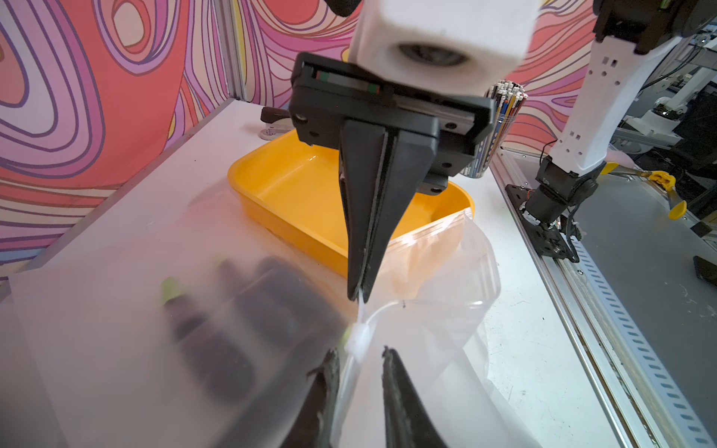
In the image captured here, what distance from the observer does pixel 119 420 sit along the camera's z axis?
220 mm

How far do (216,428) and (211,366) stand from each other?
53 millimetres

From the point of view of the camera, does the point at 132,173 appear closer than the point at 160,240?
No

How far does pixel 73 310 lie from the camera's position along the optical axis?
271mm

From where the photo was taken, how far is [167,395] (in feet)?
0.781

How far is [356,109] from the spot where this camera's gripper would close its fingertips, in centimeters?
10.2

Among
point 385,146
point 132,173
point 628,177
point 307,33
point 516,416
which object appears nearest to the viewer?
point 385,146

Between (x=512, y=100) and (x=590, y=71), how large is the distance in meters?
0.163

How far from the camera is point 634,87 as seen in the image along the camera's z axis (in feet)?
1.030

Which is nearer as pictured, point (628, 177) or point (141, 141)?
point (141, 141)

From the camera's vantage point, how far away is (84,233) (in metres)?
0.339

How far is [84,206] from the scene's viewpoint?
37.1 cm

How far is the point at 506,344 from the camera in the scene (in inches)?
13.29

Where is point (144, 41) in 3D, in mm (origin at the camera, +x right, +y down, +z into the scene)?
(-368, -285, 427)

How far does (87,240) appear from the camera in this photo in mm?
331

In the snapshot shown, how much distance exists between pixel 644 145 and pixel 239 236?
5.105 feet

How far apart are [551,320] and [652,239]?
43.3 cm

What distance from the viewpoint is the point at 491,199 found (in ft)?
1.845

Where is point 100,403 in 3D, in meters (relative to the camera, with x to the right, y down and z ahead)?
(-0.235, 0.156, 0.226)

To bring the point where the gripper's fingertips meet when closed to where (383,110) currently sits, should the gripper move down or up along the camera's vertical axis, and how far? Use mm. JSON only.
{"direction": "up", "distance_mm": 99}

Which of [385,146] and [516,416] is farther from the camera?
[516,416]

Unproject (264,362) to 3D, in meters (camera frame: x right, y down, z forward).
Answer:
(-0.103, 0.145, 0.271)

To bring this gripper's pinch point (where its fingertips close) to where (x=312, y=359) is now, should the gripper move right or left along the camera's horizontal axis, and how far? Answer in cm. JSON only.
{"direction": "left", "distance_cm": 5.4}

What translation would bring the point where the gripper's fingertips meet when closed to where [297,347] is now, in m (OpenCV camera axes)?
(-0.072, 0.087, 0.191)

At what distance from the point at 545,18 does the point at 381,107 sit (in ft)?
2.320

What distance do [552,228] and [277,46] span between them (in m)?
0.751

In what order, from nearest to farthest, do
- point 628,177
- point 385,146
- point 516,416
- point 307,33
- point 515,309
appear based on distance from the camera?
point 385,146 → point 516,416 → point 515,309 → point 307,33 → point 628,177
